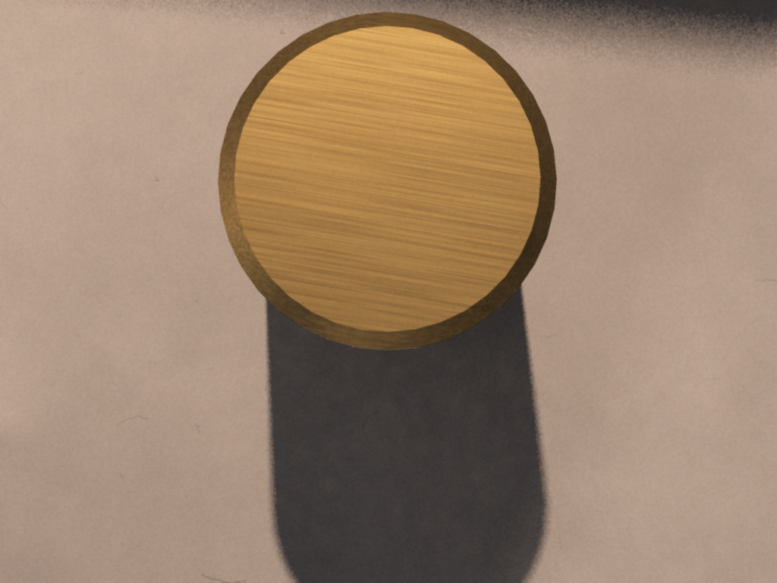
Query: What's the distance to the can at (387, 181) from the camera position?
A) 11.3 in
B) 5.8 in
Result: A)
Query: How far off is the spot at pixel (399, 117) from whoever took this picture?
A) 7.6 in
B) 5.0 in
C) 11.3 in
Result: C)
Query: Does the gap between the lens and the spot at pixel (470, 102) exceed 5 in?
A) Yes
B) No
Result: A)
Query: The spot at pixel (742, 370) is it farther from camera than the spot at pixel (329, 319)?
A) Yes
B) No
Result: A)
